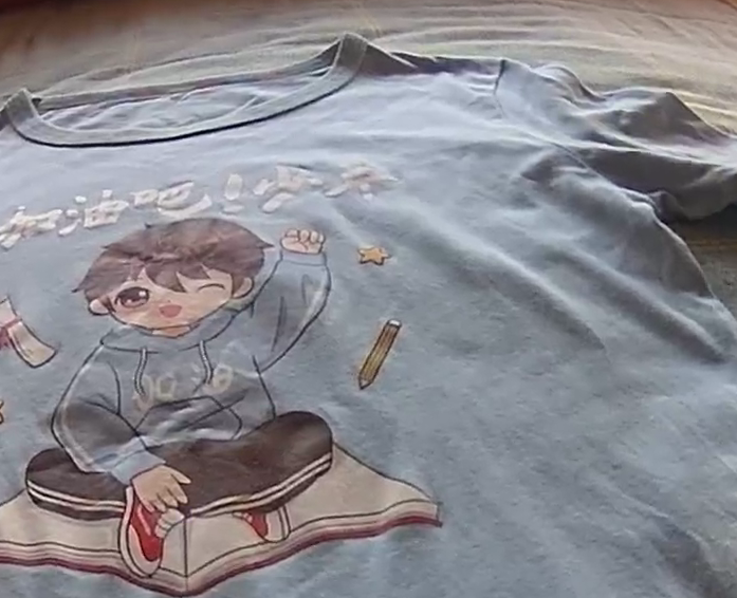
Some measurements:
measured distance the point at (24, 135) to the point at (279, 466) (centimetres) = 29
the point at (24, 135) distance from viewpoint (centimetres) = 40
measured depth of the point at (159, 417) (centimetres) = 22
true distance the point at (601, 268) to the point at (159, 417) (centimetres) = 16
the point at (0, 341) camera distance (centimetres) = 25
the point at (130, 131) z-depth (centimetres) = 38
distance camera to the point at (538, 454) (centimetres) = 21
